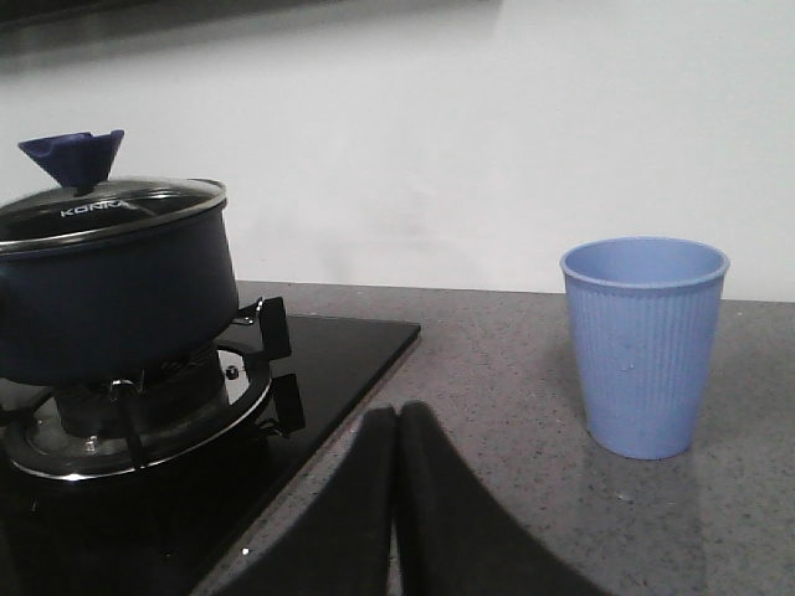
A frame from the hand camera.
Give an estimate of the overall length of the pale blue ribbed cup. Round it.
0.12 meters
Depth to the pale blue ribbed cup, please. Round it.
0.29 meters
